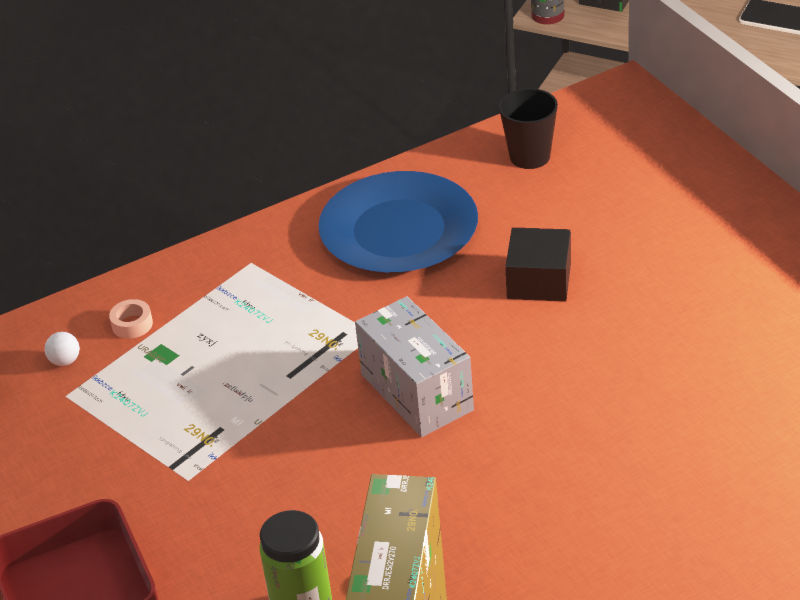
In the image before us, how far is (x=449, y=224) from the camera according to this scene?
2.28 m

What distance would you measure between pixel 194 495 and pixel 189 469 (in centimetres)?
4.0

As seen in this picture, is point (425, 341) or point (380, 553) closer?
point (380, 553)

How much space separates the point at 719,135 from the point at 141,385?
82.2cm

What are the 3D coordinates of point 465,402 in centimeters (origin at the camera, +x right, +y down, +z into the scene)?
(7.2, 11.3, 202.5)

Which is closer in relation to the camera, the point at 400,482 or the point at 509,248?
the point at 400,482

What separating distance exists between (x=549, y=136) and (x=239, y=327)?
47.6 centimetres

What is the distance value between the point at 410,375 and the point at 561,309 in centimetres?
26.5

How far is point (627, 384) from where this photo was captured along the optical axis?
2.05 metres

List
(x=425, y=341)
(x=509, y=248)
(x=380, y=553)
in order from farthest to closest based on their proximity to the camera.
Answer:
(x=509, y=248), (x=425, y=341), (x=380, y=553)

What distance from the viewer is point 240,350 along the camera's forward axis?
2.14 m

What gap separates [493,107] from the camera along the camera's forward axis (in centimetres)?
386.4

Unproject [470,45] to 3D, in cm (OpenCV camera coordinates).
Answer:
(15.5, -56.0, 404.3)

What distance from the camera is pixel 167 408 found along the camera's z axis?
2080mm

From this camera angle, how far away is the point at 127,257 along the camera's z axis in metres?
3.58

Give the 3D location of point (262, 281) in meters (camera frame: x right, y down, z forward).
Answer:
(-0.167, -0.022, 2.233)

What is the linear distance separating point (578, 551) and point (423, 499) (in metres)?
0.28

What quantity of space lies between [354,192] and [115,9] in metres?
2.10

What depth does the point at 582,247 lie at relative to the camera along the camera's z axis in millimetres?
2236

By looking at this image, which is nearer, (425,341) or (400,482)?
(400,482)

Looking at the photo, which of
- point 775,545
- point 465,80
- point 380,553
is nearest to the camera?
point 380,553

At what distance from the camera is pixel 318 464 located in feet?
6.55

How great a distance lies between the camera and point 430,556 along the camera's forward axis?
1663mm
